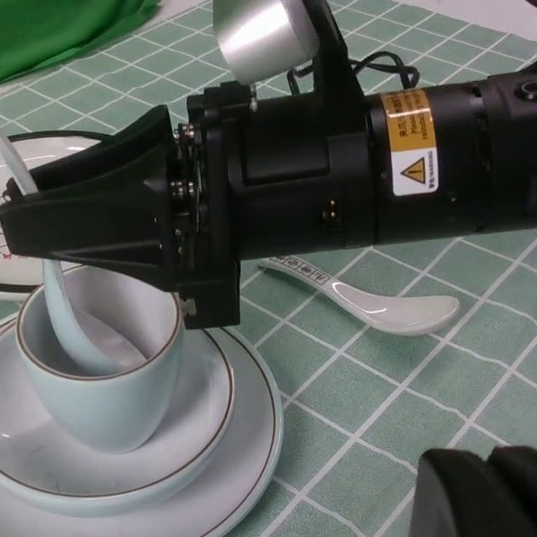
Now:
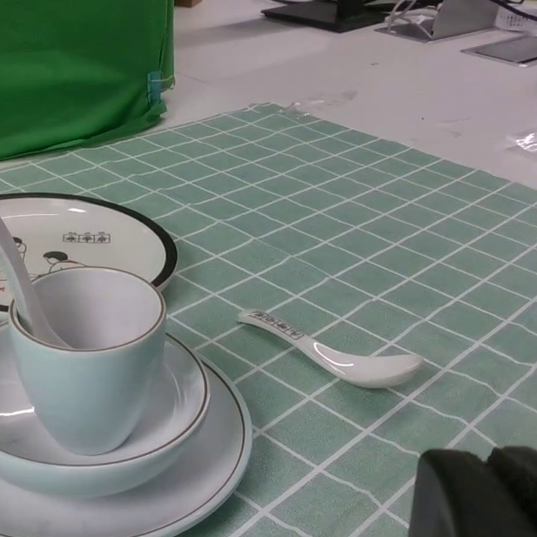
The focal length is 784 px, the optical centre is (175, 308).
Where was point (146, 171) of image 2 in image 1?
[147, 82]
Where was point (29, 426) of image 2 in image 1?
[49, 431]
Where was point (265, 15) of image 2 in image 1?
out of view
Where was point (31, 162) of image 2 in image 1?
[23, 84]
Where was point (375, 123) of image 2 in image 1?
out of view
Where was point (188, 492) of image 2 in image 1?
[221, 489]
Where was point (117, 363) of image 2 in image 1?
[136, 382]
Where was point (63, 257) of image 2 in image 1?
hidden
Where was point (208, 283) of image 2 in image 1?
hidden
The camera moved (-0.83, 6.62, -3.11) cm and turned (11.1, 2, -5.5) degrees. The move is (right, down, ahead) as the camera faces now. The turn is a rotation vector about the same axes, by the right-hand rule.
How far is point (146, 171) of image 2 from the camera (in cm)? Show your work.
Same point in image 1: (147, 82)
Lens distortion: small
With the camera's turn undone = (147, 82) rotated by (-11.1, -2, 5.5) degrees = (135, 236)
Disparity in y = 236 - 171 = 65 px
Pixels from centre = 236 - 308 = -72 px
Depth = (focal length * move down - pixels from centre * move ahead) / disparity = (784 * 6.62 - (-72) * (-3.11)) / 65 = (5190.08 - 223.92) / 65 = 4966.16 / 65 = 76.4 cm
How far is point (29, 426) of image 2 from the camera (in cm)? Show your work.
Same point in image 1: (49, 431)
Lens distortion: small
With the camera's turn undone = (49, 431) rotated by (-11.1, -2, 5.5) degrees = (-6, 580)
Disparity in y = 580 - 426 = 154 px
Pixels from centre = 580 - 308 = 272 px
Depth = (focal length * move down - pixels from centre * move ahead) / disparity = (784 * 6.62 - 272 * (-3.11)) / 154 = (5190.08 - (-845.92)) / 154 = 6036 / 154 = 39.2 cm
